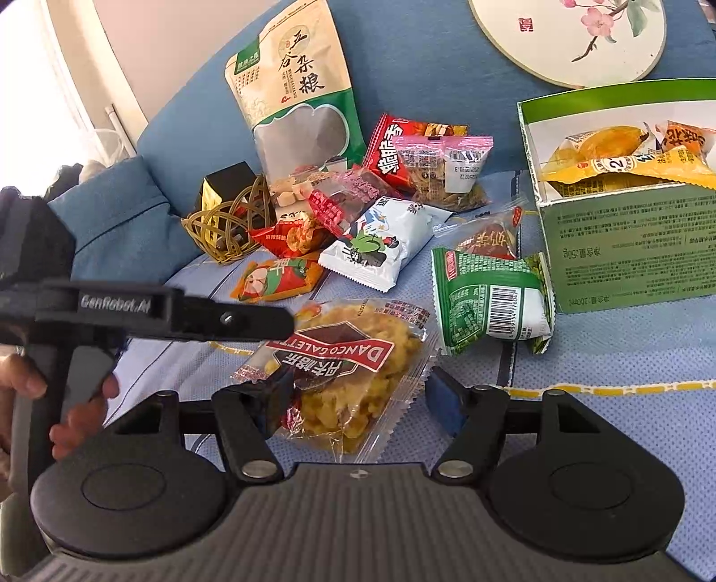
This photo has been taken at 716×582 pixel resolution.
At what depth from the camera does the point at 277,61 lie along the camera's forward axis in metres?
0.322

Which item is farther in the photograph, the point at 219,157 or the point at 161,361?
the point at 219,157

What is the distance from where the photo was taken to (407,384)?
0.456 feet

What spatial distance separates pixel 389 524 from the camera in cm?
4.3

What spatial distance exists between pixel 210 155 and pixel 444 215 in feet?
1.466

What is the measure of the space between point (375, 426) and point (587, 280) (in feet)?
0.399

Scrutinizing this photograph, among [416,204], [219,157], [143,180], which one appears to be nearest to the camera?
[416,204]

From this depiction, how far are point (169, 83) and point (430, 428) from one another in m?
0.831

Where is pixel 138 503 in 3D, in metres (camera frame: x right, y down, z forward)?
(-0.038, 0.036, 0.039)

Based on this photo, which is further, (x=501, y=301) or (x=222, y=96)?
(x=222, y=96)

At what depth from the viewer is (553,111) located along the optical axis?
241 mm

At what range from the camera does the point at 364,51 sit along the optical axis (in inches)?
12.42

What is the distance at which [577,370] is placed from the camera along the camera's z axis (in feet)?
0.415

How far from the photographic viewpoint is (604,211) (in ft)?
0.362

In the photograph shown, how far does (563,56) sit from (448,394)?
32.2cm

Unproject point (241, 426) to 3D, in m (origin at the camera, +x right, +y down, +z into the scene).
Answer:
(-0.029, 0.032, 0.072)

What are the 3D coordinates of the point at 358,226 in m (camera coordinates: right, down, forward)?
(-0.002, -0.055, 0.270)

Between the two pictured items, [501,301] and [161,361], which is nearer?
[501,301]

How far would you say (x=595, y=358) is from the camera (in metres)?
0.126

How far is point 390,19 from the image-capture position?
28.2cm

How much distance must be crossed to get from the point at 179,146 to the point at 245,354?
0.524m

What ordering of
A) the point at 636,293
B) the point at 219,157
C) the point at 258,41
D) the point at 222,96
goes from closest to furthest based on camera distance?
1. the point at 636,293
2. the point at 258,41
3. the point at 222,96
4. the point at 219,157
